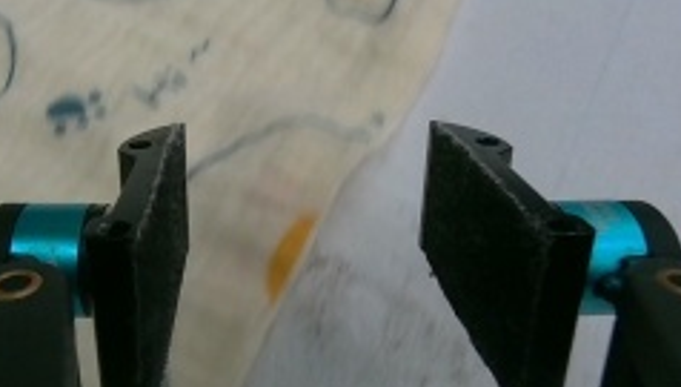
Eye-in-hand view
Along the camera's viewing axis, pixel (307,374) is 134 millimeters out.
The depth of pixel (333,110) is 169 millimeters.
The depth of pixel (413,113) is 172 millimeters.
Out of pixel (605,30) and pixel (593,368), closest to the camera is pixel (593,368).
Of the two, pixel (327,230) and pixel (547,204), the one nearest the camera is pixel (547,204).
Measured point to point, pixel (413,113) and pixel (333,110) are 22 millimeters apart.
